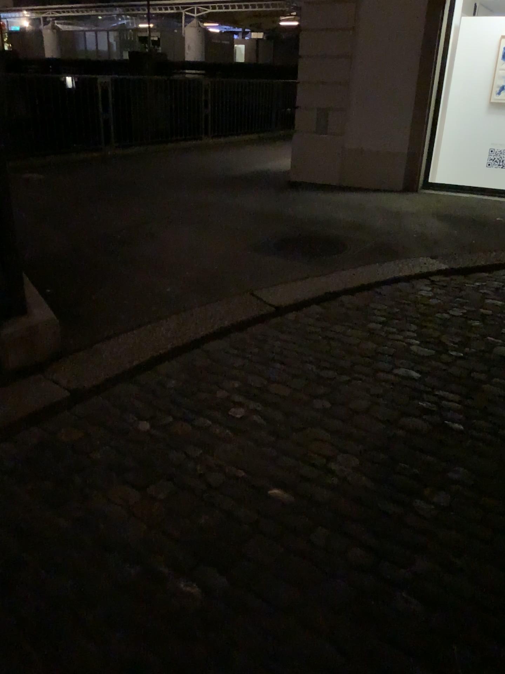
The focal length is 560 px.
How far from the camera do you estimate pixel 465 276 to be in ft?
13.3

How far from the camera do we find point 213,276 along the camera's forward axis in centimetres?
391

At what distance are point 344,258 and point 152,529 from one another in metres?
3.02

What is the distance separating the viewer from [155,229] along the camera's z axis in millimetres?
4809

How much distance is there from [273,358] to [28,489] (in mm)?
1371

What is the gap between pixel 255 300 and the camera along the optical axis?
11.8 feet

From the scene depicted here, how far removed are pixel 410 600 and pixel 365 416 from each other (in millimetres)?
939

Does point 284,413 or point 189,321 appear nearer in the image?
point 284,413

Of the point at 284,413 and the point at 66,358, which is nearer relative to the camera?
the point at 284,413

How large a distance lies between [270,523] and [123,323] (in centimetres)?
171

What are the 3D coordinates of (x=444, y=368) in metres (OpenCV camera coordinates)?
(0.96, 0.19, 2.78)

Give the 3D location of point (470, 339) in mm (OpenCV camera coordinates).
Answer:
(1208, 55, 3076)

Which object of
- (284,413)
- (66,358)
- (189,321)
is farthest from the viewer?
(189,321)

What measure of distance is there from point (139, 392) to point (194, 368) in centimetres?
33

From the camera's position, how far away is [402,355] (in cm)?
292

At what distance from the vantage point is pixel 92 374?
2701mm

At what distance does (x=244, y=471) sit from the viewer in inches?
82.0

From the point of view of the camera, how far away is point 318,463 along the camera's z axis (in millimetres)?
2113

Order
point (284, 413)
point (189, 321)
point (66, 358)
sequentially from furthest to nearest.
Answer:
point (189, 321)
point (66, 358)
point (284, 413)

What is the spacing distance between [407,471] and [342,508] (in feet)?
1.08

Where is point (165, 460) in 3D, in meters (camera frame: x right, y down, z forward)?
(-0.33, 0.50, 2.15)

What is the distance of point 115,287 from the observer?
3633 millimetres
